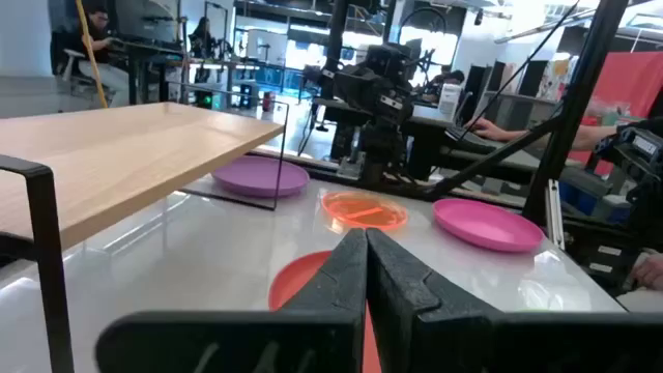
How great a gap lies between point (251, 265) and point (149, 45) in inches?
177.33

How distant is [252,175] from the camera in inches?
27.50

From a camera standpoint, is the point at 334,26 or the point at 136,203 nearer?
the point at 136,203

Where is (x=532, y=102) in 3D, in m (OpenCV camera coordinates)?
(1.310, -0.580, 2.188)

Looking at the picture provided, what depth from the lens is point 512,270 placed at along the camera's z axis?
514 mm

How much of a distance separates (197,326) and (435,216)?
2.032ft

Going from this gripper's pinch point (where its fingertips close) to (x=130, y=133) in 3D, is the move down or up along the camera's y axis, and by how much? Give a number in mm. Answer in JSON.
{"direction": "up", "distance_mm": 77}

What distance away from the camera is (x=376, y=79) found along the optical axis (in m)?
0.572

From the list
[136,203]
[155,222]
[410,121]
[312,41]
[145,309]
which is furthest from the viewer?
[312,41]

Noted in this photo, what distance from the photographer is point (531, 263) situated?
547 mm

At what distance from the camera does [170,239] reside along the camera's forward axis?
1.447 feet

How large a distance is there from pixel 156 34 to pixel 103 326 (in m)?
4.679

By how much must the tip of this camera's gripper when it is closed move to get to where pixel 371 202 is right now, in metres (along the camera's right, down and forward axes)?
(0.063, 0.005, 0.548)

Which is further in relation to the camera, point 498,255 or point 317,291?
point 498,255

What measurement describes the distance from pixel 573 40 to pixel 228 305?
155.22 inches

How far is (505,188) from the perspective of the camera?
1004 mm

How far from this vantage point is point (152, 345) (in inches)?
1.36

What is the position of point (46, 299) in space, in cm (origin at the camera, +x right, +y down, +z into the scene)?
(-13.9, 5.3, 16.0)

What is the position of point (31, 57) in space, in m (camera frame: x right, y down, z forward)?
(-4.039, -1.771, 4.432)

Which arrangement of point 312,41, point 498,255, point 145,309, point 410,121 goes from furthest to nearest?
point 312,41, point 410,121, point 498,255, point 145,309

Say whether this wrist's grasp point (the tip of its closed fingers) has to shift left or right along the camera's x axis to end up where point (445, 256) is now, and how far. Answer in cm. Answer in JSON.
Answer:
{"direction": "right", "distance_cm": 16.5}

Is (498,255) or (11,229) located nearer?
(11,229)

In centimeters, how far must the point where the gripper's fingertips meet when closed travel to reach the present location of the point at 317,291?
4.6

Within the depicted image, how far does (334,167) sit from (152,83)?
4.214 meters

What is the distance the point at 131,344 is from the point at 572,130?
2.746 ft

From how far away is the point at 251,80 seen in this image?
427.8 cm

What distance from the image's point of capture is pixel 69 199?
192mm
